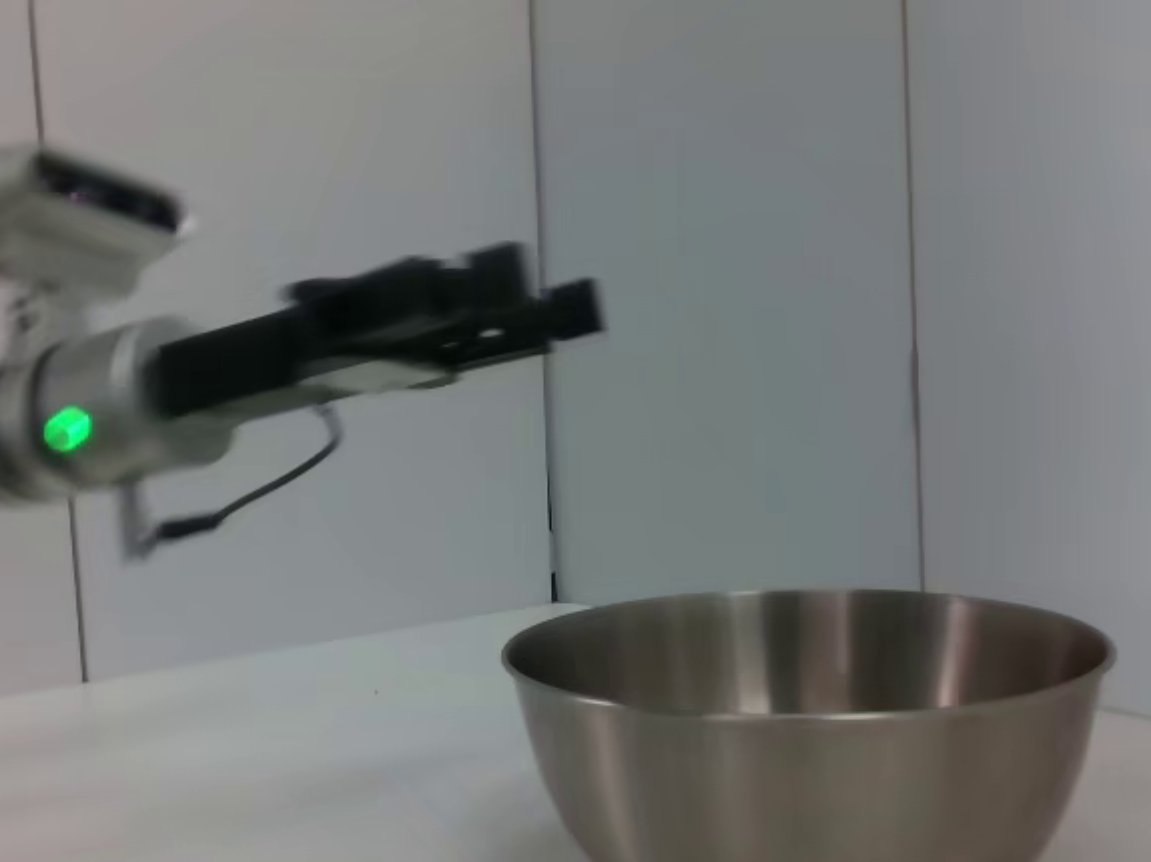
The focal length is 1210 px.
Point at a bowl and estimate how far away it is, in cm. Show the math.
Pixel: (819, 766)
Opposite edges: (540, 765), (1079, 765)
Span in pixels = 1079 - 540 = 539 px
Real span ≈ 18.1 cm
Depth = focal length · real span / span in pixels = 1210 · 18.1 / 539 = 40.6 cm
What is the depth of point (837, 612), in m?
0.557
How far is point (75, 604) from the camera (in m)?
0.852
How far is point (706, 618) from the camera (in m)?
0.568
